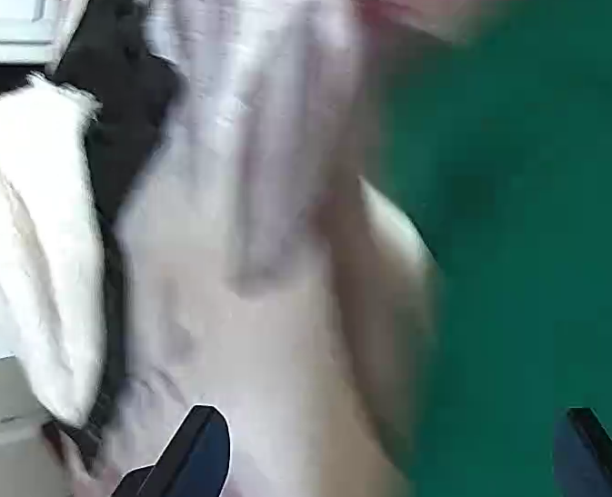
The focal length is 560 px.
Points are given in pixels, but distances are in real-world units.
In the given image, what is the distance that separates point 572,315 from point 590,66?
0.09m

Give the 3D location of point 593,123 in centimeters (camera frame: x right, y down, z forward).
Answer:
(9.5, -4.3, 17.0)

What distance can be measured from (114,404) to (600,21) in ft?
1.64

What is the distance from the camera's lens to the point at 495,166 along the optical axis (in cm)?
20.0

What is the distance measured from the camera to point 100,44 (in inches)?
17.81

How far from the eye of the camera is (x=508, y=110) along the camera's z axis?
0.637ft

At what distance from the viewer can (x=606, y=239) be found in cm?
16.9

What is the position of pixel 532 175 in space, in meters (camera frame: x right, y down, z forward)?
(0.079, -0.026, 0.188)

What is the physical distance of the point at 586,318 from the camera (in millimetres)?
176

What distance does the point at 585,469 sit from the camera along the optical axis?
85 mm

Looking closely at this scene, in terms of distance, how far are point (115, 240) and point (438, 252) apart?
32.6 cm

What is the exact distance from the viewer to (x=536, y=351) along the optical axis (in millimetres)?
190

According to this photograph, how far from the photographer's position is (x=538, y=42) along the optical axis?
0.18m

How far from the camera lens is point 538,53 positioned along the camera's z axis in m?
0.18

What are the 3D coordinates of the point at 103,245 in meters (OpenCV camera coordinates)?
(-0.175, -0.003, 0.468)
